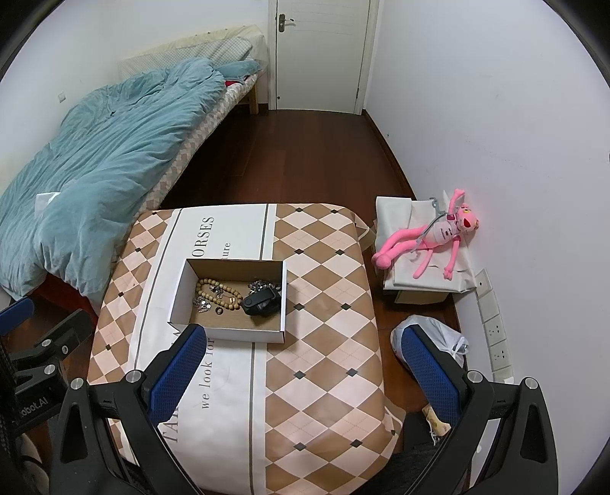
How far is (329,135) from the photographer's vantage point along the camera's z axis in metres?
1.707

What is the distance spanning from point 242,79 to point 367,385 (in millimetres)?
1840

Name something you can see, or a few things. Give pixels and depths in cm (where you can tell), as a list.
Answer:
- small dark ring [218,311]
- checkered cloth [324,362]: 35.5 cm
- pink plush toy [431,236]: 78.3 cm
- teal duvet [95,171]
- black case [259,303]: 35.4 cm
- plastic bag [435,339]

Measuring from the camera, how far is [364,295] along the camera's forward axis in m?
0.427

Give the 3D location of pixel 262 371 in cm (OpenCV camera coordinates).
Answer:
(-6.4, 18.0, 34.2)

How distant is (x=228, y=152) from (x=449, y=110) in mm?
1414

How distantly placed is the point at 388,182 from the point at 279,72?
147.9cm

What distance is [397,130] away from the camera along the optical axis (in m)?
1.316

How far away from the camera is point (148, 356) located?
1.088ft

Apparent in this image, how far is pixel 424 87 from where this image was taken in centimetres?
86.1

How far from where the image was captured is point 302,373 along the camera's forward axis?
344 millimetres

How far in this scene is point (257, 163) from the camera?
142.8cm

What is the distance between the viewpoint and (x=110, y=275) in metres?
0.415

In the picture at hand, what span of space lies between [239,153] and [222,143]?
0.807ft

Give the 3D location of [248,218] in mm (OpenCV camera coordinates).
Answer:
(-125, -93, 526)

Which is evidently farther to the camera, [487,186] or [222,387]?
[487,186]

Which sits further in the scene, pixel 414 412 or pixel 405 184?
pixel 405 184

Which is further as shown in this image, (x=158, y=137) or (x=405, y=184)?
(x=405, y=184)
